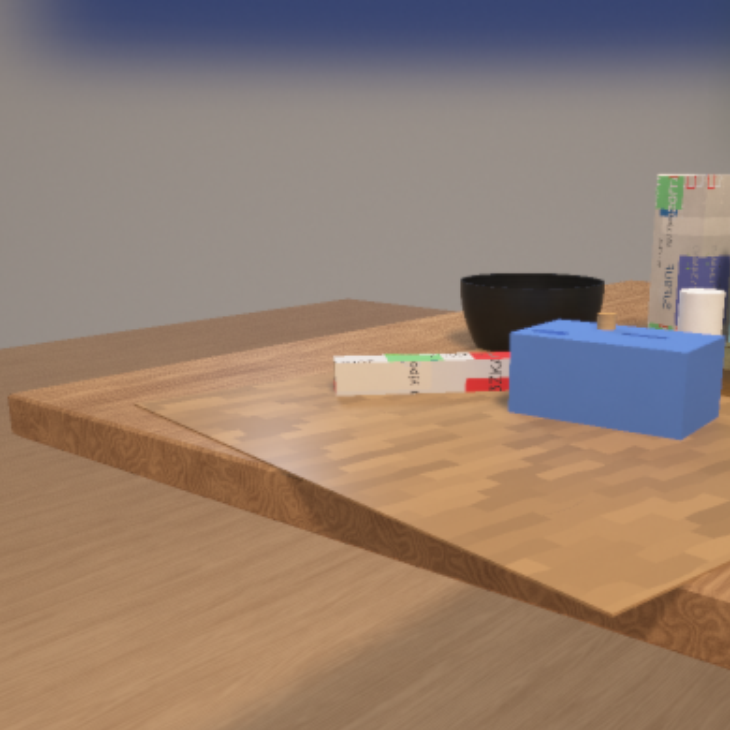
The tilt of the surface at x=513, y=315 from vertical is 10 deg.
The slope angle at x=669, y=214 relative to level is 90 deg.
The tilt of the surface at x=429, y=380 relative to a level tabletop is 90 deg.
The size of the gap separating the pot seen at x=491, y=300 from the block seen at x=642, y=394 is 119 millimetres.
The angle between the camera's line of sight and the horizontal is 11 deg.
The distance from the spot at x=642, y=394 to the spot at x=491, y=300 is 245 millimetres.
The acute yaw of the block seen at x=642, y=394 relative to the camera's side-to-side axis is 38 deg.
